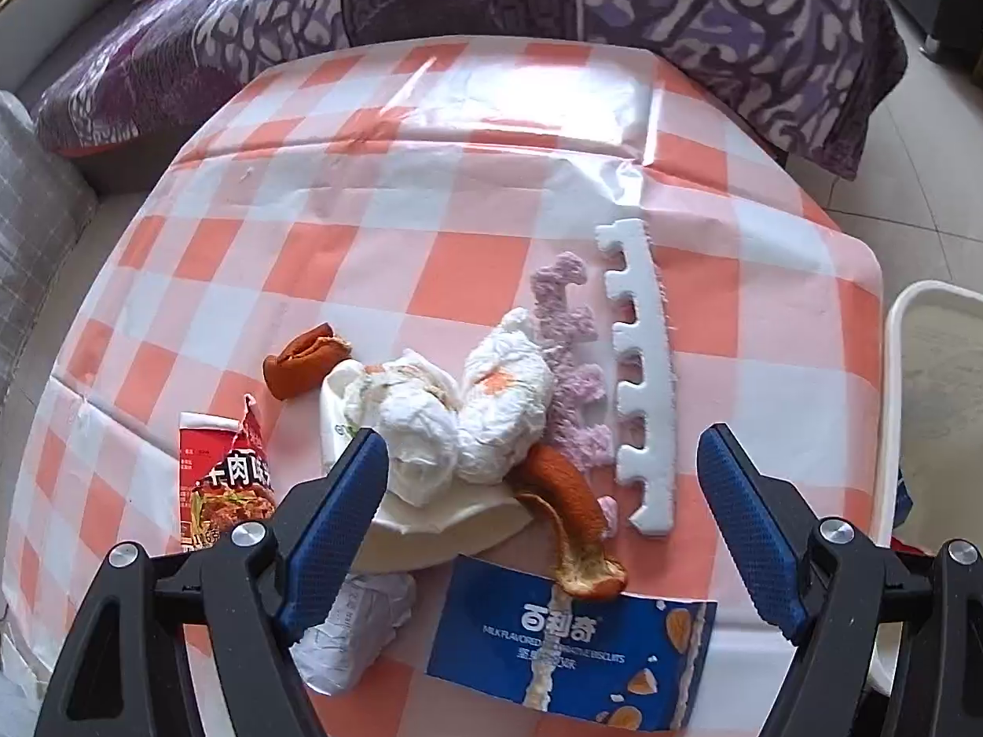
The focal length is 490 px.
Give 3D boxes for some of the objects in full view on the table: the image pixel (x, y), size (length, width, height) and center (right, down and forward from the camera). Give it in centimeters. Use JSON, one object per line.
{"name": "white foam strip", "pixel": [651, 400], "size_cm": [14.5, 2.6, 1.7], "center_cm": [6.4, 0.0, 20.4]}

